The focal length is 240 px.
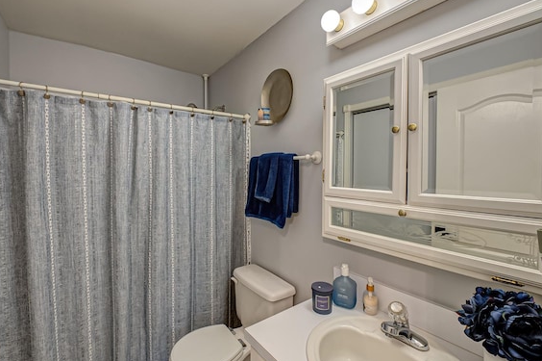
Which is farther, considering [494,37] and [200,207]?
[200,207]

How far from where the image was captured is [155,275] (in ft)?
4.73

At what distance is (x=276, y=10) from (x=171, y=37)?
79 centimetres

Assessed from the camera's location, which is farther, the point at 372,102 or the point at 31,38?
the point at 31,38

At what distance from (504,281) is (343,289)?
542mm

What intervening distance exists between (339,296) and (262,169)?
807 millimetres

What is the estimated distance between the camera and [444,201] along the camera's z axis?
840 millimetres

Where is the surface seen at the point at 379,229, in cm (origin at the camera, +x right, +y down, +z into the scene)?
(45, 20, 105)

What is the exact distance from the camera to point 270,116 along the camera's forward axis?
1.55 meters

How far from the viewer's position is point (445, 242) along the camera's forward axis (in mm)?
856

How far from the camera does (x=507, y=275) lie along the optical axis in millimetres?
736

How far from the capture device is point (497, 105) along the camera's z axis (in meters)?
0.75

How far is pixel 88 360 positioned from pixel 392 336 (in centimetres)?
152

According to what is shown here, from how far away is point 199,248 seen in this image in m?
1.62

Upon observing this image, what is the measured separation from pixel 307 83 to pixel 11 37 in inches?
81.0

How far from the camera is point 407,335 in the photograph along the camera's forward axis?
0.87 meters

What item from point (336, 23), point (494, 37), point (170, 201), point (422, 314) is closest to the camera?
point (494, 37)

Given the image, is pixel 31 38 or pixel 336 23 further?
pixel 31 38

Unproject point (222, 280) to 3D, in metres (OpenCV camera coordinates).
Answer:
(-0.35, 0.71, 1.72)

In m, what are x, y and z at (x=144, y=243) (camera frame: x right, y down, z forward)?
(-0.76, 0.37, 1.42)

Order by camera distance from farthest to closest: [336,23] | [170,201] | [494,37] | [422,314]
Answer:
1. [170,201]
2. [336,23]
3. [422,314]
4. [494,37]

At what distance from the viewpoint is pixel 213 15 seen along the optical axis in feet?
4.86

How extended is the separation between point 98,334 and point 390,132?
5.88 feet
